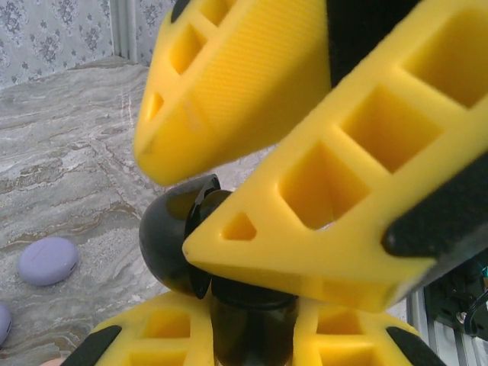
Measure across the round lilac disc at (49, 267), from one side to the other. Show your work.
Physical size ≈ 4.7 cm
Edge pixels: (40, 239), (55, 283)
Size in pixels = √((55 − 40)² + (283 − 239)²) = 46 px
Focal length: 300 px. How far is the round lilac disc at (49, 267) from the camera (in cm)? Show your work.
Depth = focal length × physical size / size in pixels = 300 × 4.7 / 46 = 30.7 cm
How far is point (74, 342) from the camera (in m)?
0.249
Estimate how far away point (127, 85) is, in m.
0.622
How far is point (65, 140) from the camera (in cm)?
44.7
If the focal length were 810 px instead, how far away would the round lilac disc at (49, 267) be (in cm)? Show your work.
Depth = focal length × physical size / size in pixels = 810 × 4.7 / 46 = 82.8 cm
